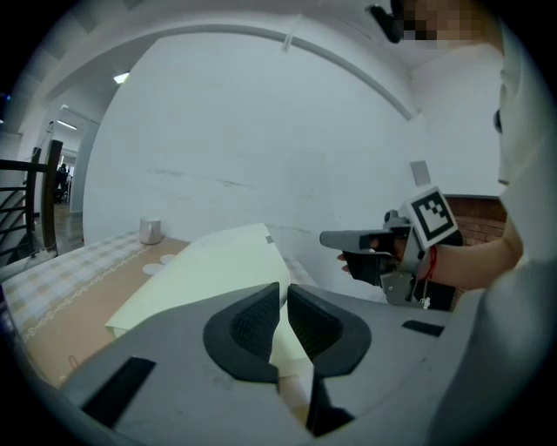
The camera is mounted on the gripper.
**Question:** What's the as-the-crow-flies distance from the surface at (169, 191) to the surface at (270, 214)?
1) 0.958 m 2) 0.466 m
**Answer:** 2

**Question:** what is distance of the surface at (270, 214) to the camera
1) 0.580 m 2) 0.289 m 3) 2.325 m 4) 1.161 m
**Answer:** 1

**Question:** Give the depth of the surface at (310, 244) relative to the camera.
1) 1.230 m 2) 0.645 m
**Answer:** 2

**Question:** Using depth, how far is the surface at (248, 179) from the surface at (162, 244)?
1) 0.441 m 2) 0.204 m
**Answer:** 1

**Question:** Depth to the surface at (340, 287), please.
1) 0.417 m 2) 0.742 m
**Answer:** 2

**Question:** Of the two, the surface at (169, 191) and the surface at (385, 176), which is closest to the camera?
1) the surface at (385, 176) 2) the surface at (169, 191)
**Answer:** 2

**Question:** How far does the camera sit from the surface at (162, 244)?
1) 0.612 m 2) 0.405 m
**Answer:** 2

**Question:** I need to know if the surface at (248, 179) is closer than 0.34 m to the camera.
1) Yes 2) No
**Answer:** 2

